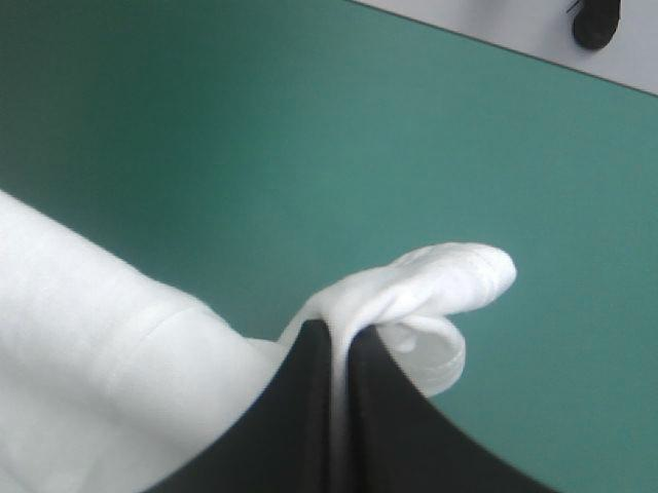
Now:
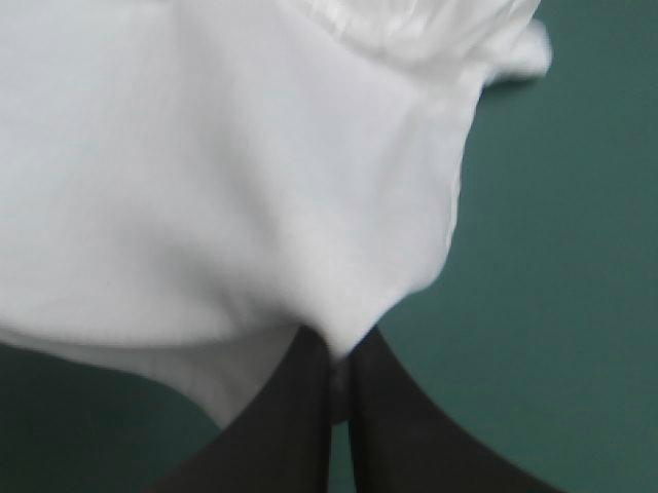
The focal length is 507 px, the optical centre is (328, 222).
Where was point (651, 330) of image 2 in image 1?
out of view
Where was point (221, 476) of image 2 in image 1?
on the gripper
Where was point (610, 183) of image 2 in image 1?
out of view
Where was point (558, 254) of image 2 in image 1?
out of view
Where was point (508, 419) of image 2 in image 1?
out of view
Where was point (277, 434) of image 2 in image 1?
on the gripper
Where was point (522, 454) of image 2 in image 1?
out of view
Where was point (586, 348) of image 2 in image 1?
out of view
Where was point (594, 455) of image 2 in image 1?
out of view
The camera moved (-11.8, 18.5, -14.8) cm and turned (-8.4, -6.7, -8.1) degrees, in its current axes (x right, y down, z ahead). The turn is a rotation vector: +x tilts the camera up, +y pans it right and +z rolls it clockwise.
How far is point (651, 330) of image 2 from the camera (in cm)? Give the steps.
Match in image 1: out of view, so can't triangulate
Estimated depth ~ 37.8 cm
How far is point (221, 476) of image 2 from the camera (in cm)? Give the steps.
Match in image 1: it moves with the camera, so can't triangulate
Estimated depth ~ 6.2 cm
